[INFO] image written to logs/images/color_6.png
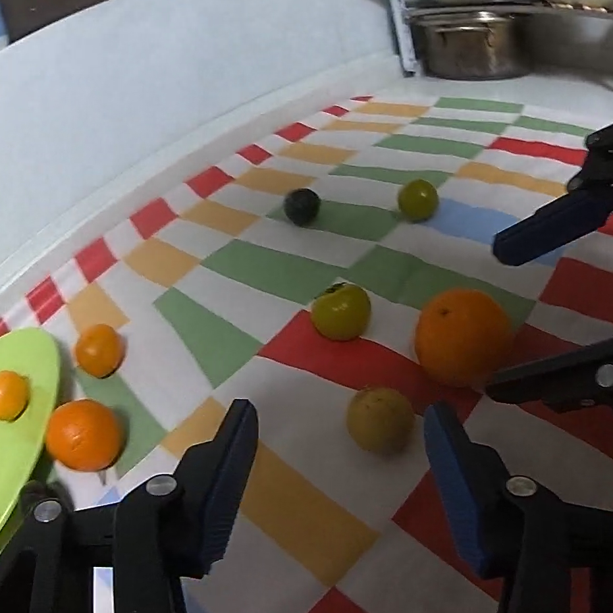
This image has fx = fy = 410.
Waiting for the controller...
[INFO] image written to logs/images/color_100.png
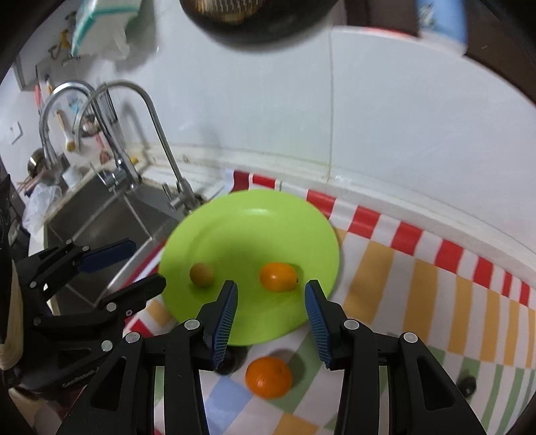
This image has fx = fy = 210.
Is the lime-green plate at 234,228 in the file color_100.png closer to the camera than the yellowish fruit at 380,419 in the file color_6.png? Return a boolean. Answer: false
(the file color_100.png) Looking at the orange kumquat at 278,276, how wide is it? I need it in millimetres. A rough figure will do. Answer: 39
